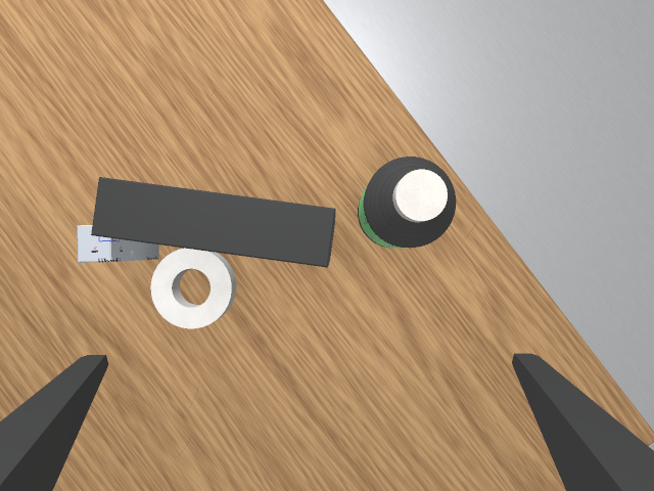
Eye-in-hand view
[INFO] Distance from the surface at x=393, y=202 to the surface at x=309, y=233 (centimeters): 6.6
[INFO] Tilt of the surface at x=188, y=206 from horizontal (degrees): 0
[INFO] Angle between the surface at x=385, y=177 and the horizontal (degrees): 56
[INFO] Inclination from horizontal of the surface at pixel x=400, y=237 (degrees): 56
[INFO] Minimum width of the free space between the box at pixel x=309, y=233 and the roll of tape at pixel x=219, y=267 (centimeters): 0.4
